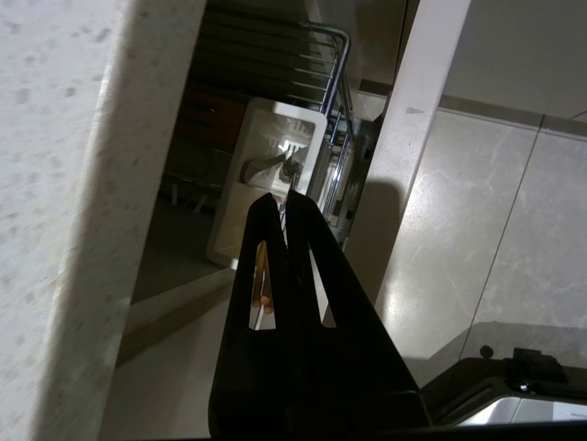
Taking depth into account, the spot at pixel [472, 49] and the spot at pixel [424, 227] are 17.1 in apart.
Between the spot at pixel [449, 160] and the spot at pixel [196, 295], the distance is 28.5 in.
Of the spot at pixel [472, 49] and the spot at pixel [449, 160], the one sitting further away is the spot at pixel [449, 160].
